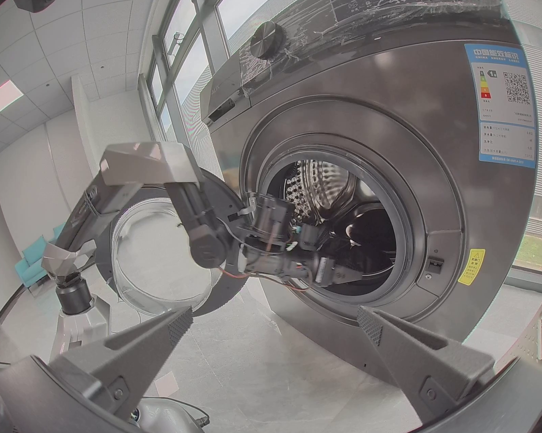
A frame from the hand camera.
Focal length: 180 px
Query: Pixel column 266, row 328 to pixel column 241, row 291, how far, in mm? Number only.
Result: 281
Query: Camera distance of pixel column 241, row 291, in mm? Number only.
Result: 875
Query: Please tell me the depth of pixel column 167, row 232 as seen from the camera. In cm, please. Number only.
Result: 38.0
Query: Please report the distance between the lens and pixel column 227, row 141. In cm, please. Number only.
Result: 39.5
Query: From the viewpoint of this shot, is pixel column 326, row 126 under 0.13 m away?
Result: no
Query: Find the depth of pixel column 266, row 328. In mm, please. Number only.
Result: 639
